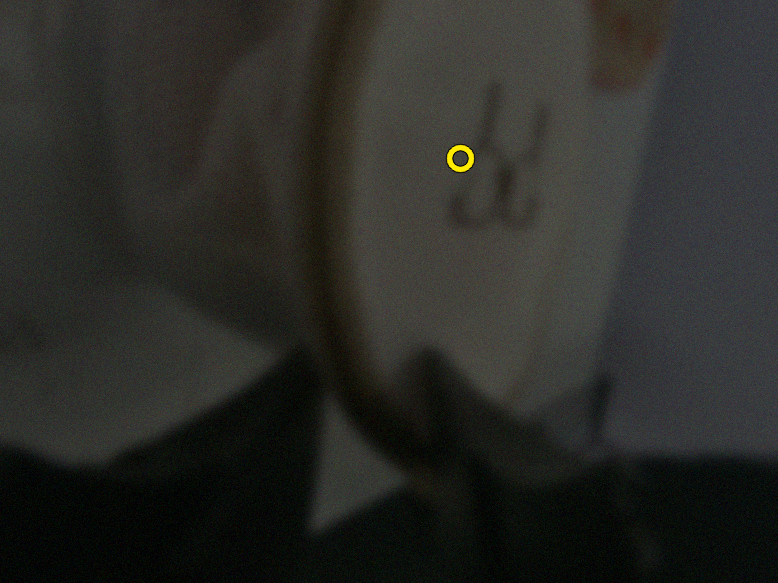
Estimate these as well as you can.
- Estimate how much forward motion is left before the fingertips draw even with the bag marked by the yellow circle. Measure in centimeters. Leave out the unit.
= 2.7
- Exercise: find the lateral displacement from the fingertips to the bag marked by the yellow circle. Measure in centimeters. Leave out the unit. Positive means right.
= 2.2
